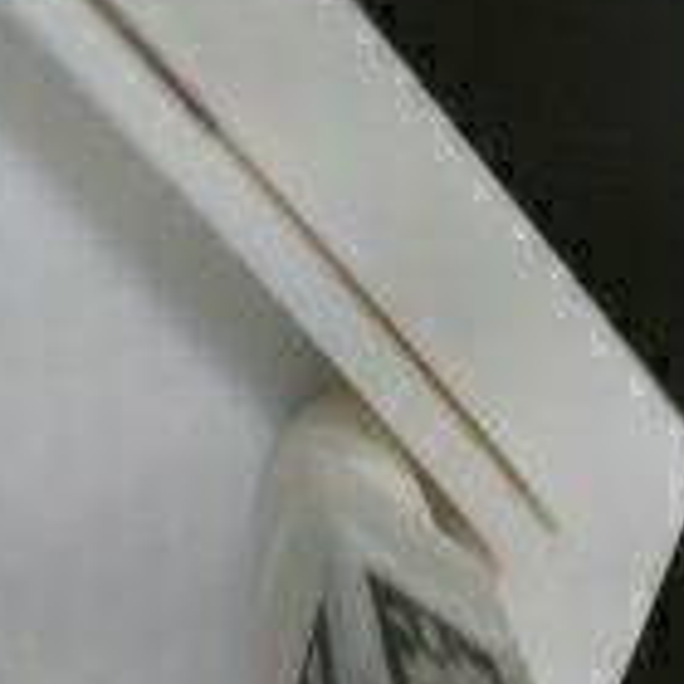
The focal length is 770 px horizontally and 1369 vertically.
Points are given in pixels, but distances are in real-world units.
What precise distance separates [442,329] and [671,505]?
0.046 meters

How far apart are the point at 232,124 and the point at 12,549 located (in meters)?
0.066

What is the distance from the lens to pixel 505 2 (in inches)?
5.77

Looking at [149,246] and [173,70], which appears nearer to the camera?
[173,70]

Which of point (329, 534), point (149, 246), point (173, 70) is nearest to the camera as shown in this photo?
point (329, 534)

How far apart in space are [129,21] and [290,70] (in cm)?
2.3

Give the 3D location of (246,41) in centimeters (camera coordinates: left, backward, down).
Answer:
(1.4, -11.6, -2.5)

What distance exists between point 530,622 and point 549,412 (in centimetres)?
2.1

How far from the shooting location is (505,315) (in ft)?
0.411

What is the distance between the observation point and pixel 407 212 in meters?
0.121

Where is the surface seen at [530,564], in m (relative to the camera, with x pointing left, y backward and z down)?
(-0.032, -0.131, 0.022)

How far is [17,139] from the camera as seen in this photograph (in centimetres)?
13.7

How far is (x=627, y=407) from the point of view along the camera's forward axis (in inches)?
5.12

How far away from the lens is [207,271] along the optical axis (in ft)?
0.469

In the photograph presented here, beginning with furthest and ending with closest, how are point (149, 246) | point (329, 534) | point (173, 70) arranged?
point (149, 246) > point (173, 70) > point (329, 534)

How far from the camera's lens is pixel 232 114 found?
0.383 feet

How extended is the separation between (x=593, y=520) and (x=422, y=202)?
44 millimetres

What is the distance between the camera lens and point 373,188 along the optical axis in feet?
0.395

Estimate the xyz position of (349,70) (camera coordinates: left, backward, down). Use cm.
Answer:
(-0.1, -11.8, -2.3)

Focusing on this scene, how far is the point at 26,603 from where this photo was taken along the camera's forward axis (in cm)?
14.6

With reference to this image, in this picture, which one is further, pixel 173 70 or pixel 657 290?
pixel 657 290

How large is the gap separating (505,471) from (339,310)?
33 mm

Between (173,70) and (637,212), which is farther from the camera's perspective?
(637,212)
